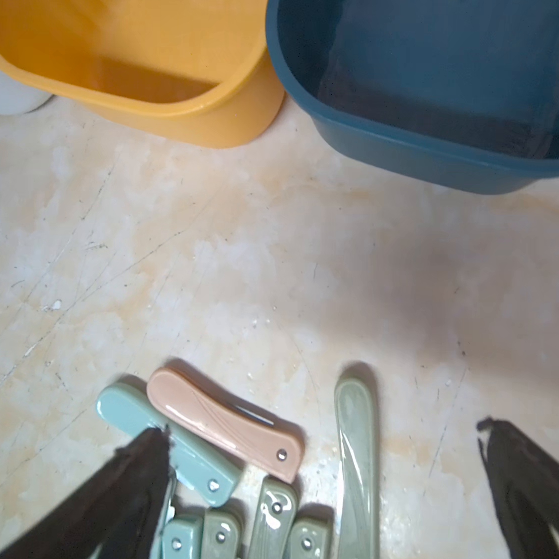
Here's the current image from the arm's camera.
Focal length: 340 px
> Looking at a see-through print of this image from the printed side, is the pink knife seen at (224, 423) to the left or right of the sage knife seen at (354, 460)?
Left.
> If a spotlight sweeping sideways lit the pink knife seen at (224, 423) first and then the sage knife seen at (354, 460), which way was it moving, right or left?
Right.
